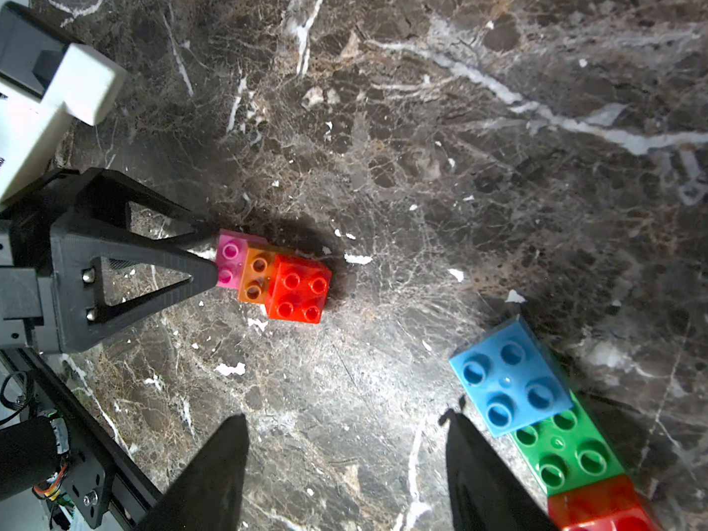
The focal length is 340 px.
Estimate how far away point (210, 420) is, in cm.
26.7
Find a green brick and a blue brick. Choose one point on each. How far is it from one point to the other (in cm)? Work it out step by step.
Green brick: at (567, 452), depth ≈ 13.5 cm
Blue brick: at (507, 372), depth ≈ 12.9 cm
Offset in the image plane ≈ 4.3 cm
Depth offset = 13.5 − 12.9 = 0.6 cm
Straight-line distance = √(offset in the image plane² + depth offset²) = √(4.3² + 0.6²) = 4.3 cm
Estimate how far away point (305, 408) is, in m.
0.22
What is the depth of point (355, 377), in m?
0.20
